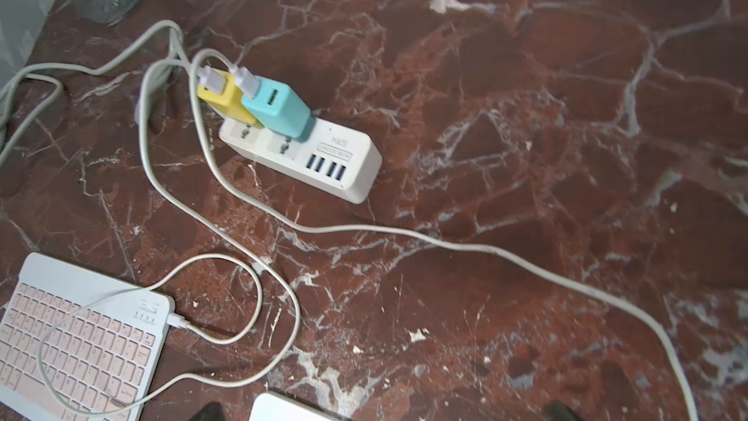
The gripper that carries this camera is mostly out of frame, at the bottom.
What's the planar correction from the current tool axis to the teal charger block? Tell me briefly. You'd go 0.081m left and 0.059m up.
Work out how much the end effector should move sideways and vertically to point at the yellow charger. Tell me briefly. Translate 0.134m left and 0.069m up.
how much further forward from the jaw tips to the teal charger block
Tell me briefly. Roughly 0.192m ahead of the tips.
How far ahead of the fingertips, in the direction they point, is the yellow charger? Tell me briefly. 0.213m more.
